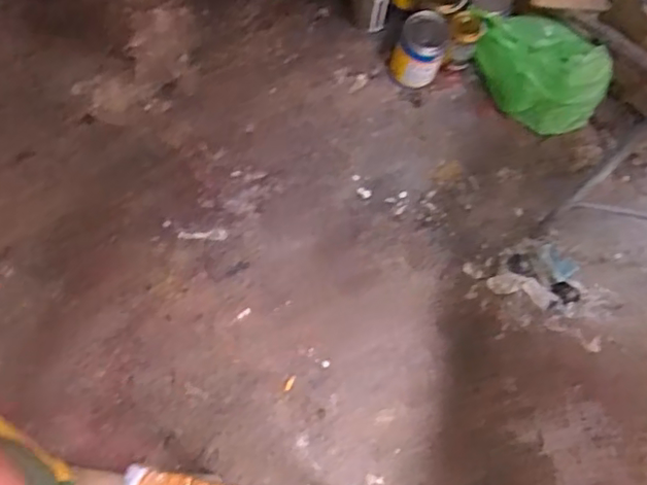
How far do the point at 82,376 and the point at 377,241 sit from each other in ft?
2.137

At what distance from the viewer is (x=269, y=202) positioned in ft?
4.459

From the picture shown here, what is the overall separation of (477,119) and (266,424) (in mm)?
833

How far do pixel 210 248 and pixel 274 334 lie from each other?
22.5cm

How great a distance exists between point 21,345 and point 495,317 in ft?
3.067

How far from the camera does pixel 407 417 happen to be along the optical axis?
1.198m

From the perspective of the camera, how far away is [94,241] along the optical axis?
1311 mm

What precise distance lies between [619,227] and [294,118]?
0.734m

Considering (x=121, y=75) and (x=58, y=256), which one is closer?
(x=58, y=256)

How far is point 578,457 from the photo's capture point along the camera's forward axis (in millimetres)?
1170

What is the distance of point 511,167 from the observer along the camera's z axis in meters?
1.415

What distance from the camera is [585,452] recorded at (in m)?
1.174

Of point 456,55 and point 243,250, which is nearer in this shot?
point 243,250

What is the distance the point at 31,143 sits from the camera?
1.360m

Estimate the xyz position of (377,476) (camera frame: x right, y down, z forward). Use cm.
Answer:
(10.1, 43.7, 114.4)

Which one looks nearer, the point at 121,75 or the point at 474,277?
the point at 474,277

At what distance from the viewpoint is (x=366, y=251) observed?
1319 mm

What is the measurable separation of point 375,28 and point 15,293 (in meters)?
0.996

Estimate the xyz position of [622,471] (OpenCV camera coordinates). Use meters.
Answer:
(0.564, 0.431, 1.162)

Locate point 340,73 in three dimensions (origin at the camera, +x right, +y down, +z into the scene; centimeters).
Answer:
(3.8, -38.4, 148.4)

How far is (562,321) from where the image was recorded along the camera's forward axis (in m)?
1.264
